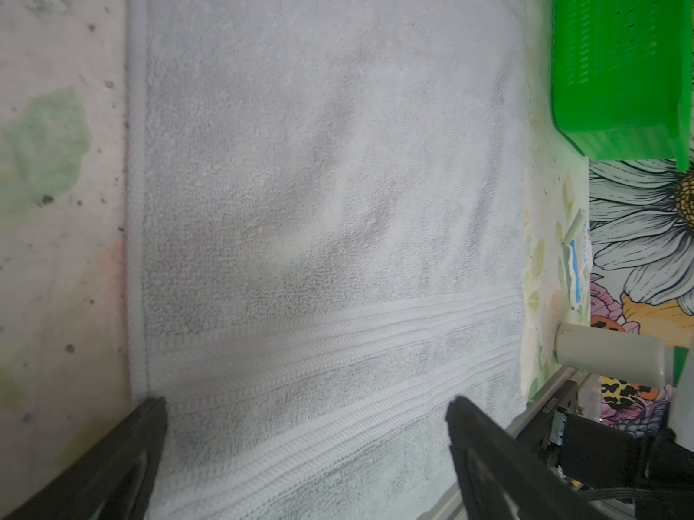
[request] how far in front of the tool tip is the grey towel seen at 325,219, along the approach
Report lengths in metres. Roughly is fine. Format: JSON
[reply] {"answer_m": 0.07}
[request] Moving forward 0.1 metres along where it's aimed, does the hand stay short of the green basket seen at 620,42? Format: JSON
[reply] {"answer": true}
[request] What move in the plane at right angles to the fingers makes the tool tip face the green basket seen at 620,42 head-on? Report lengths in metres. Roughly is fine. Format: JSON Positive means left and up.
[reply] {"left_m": -0.32, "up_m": 0.13}
